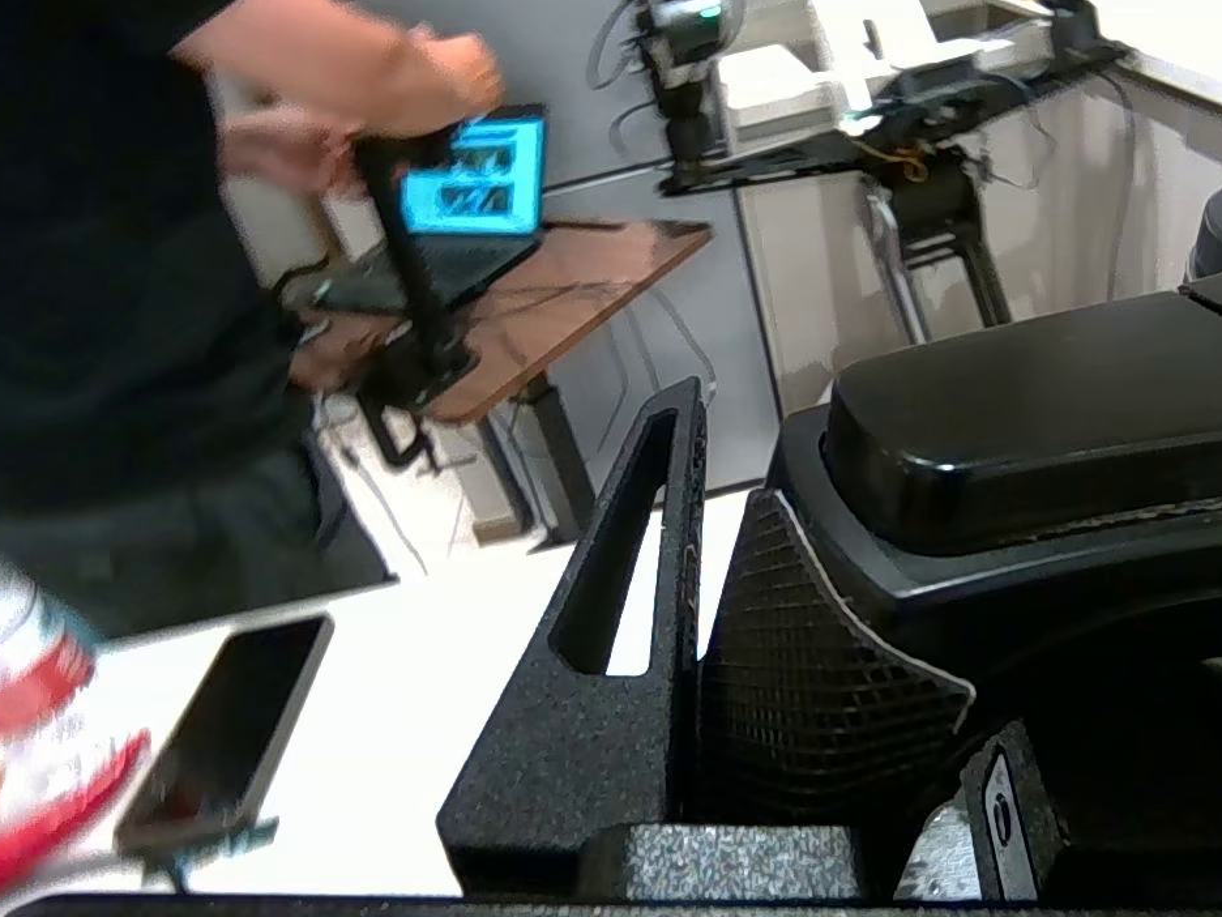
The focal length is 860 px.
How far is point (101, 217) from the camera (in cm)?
60.0
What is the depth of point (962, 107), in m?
1.256
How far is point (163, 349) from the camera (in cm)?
65.4
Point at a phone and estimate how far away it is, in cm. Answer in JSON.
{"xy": [193, 807], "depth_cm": 46.9}
